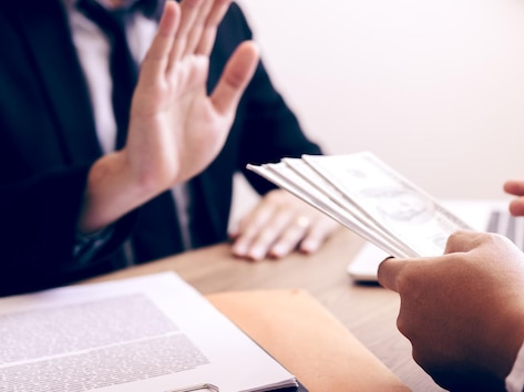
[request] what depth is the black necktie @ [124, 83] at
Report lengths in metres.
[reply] 1.118 meters, roughly.
